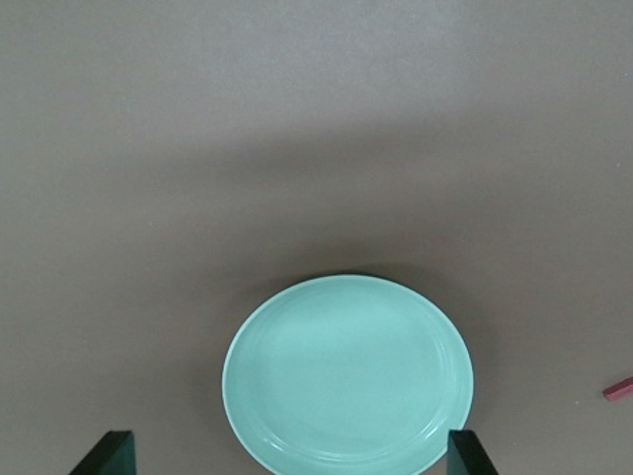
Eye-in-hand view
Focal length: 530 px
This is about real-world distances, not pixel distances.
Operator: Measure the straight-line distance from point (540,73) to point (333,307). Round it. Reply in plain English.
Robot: Around 23 centimeters.
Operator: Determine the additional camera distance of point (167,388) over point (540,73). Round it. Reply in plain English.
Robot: Around 8 centimeters deeper.
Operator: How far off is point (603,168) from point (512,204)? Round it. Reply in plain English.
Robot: I'd say 7 centimeters.
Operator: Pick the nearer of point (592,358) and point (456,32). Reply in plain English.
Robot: Point (456,32) is the nearer one.
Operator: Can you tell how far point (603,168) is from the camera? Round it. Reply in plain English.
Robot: Its depth is about 39 centimeters.
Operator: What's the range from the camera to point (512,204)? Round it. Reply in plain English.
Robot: I'd estimate 40 centimeters.
